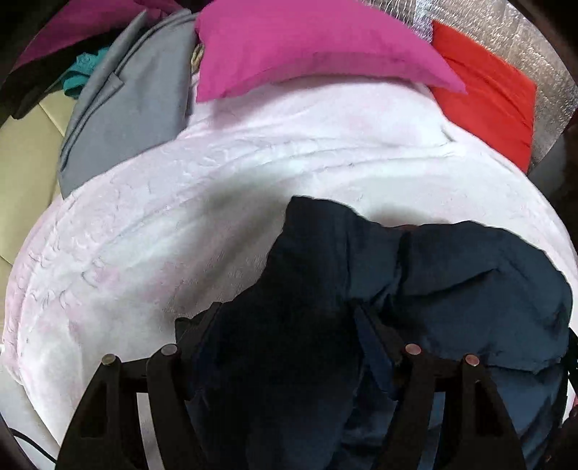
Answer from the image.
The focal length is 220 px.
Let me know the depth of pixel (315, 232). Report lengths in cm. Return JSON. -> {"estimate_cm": 13.6}
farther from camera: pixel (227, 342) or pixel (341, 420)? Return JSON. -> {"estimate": "pixel (227, 342)"}
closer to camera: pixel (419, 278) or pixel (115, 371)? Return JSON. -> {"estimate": "pixel (115, 371)"}
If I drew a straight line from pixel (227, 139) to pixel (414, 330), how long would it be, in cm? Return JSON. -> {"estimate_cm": 30.2}
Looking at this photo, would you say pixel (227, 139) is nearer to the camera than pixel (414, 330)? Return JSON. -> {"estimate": false}
